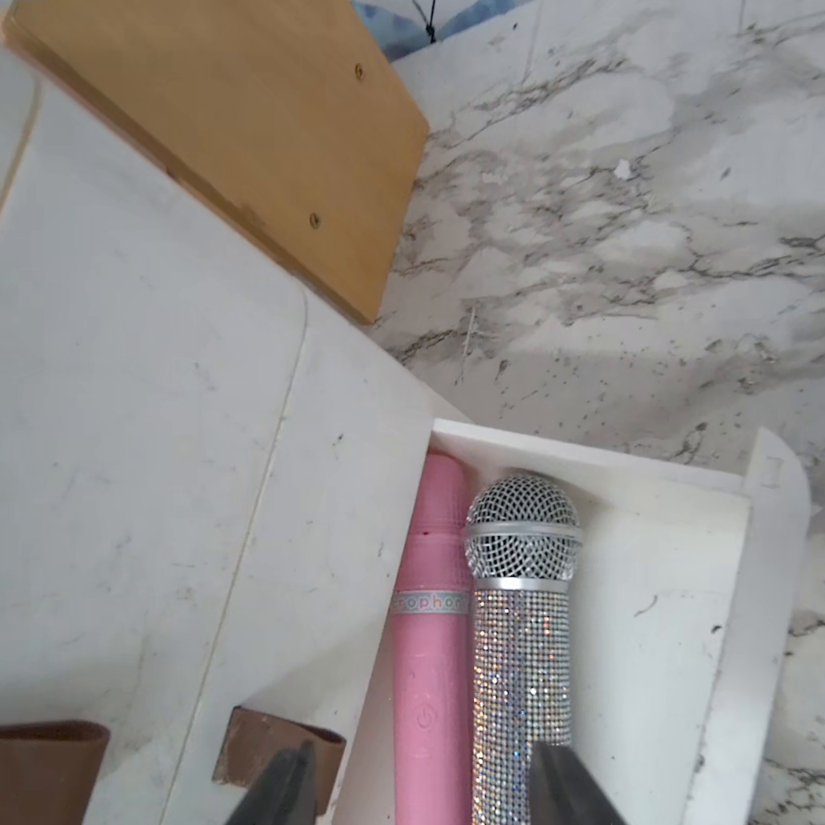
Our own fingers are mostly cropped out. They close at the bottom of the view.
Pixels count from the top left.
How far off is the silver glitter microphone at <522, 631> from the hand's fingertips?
126mm
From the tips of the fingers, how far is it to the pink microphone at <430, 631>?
144mm
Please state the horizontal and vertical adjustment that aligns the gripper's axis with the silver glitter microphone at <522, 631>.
right: 45mm, down: 58mm
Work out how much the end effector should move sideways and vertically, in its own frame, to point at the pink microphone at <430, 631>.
right: 9mm, down: 75mm
